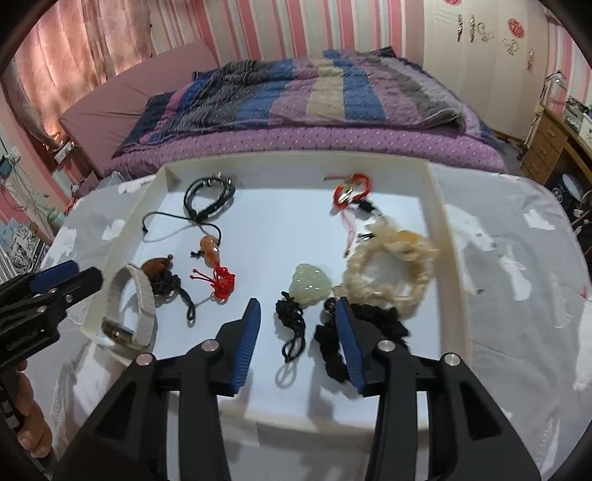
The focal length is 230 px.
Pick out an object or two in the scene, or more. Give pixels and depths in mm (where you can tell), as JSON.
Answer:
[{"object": "cream bead bracelet", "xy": [389, 270]}, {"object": "shallow white tray", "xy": [439, 207], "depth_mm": 179}, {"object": "white band", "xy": [130, 307]}, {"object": "dark cord", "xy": [159, 272]}, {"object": "pale green jade pendant", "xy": [309, 285], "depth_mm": 170}, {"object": "black braided bracelet", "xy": [209, 192]}]

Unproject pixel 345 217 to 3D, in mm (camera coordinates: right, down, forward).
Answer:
(46, -25, 213)

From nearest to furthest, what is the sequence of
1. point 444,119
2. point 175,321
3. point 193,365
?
point 193,365, point 175,321, point 444,119

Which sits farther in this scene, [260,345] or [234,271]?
[234,271]

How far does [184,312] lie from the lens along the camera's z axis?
177mm

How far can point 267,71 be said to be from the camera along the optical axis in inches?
46.39

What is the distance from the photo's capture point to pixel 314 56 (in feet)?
5.50

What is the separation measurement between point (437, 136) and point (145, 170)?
139.1 cm

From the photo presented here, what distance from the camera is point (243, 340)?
85 mm

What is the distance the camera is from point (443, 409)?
4.6 cm

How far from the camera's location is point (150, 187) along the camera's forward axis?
238mm

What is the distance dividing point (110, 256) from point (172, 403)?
0.16 m

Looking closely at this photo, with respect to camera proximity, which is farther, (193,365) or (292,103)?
(292,103)

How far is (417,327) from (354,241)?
3.61 inches

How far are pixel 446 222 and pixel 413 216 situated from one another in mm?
44

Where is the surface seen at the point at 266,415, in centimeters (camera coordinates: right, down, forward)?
(-2.2, 12.1, 12.6)

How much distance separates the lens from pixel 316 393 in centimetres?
13.3

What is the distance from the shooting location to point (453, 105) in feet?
2.21
